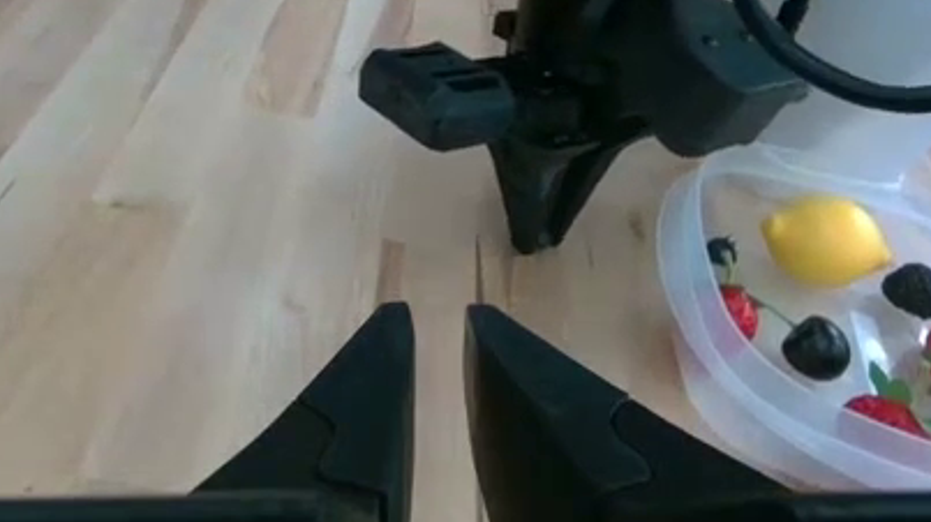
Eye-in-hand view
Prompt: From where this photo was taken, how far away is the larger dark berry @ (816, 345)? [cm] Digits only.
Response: 31.3

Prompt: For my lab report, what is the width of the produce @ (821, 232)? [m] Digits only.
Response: 0.046

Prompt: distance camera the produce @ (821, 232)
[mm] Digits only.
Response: 353

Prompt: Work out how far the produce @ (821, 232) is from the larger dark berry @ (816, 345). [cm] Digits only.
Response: 6.6

